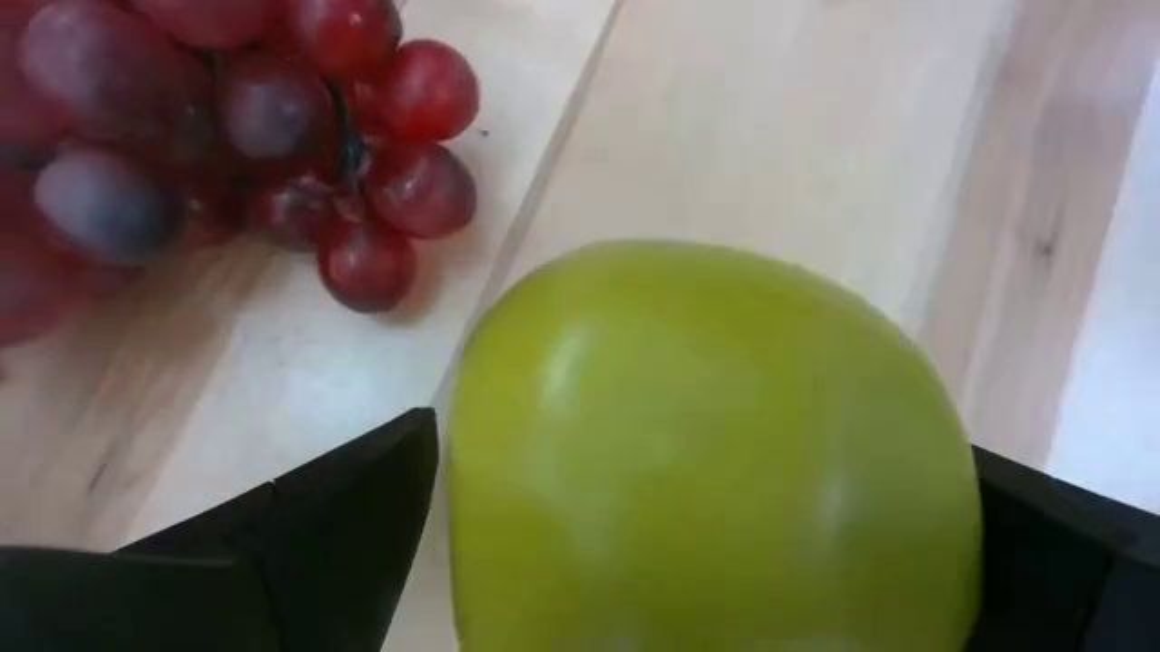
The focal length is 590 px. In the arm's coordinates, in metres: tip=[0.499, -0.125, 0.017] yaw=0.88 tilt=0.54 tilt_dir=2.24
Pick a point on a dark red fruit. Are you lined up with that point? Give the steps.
Dark red fruit: pixel (368, 263)
Where the gripper would land: (639, 433)
Offset right in the picture ≈ -0.049 m
Offset up in the picture ≈ 0.031 m
Picture right, in the arm's axes = (cos(yaw), sin(yaw)) = (cos(0.88), sin(0.88)) = (0.637, 0.771)
Picture up, in the arm's axes = (-sin(yaw), cos(yaw)) = (-0.771, 0.637)
Move = offset right × picture right + offset up × picture up = -0.049 × (0.637, 0.771) + 0.031 × (-0.771, 0.637) = (-0.055, -0.018) m
Goal = tip + move = (0.499, -0.125) + (-0.055, -0.018) = (0.444, -0.143) m
Distance to move = √((-0.055)² + (-0.018)²) = 0.058 m
Lined up (within 0.02 m)? 0.058 ≥ 0.02, so no
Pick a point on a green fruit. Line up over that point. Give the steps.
Green fruit: pixel (715, 491)
Where the gripper would land: (639, 433)
Offset right in the picture ≈ -0.001 m
Offset up in the picture ≈ -0.006 m
Picture right, in the arm's axes = (cos(yaw), sin(yaw)) = (cos(0.88), sin(0.88)) = (0.637, 0.771)
Picture up, in the arm's axes = (-sin(yaw), cos(yaw)) = (-0.771, 0.637)
Move = offset right × picture right + offset up × picture up = -0.001 × (0.637, 0.771) + (-0.006) × (-0.771, 0.637) = (0.004, -0.005) m
Goal = tip + move = (0.499, -0.125) + (0.004, -0.005) = (0.503, -0.130) m
Distance to move = √(0.004² + (-0.005)²) = 0.006 m
Already lined up (within 0.02 m)? 0.006 < 0.02, so yes
